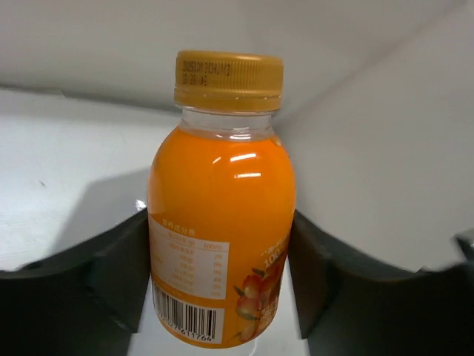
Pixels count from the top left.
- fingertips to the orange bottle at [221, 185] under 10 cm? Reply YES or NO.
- YES
